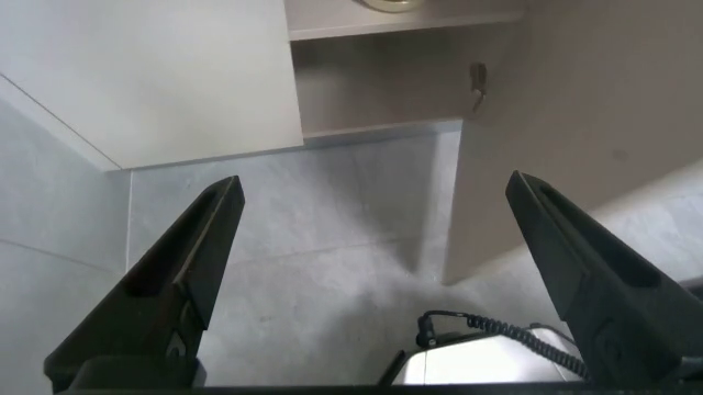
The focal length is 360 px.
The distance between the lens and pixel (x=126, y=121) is 583 mm.
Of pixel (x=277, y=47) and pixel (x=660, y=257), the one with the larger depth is pixel (x=660, y=257).
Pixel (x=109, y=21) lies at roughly 410 mm from the camera.
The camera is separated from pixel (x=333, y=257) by 795 mm.
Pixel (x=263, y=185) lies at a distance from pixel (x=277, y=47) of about 397 mm.
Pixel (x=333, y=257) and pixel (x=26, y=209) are 531 mm apart.
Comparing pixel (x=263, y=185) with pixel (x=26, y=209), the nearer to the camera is pixel (x=26, y=209).
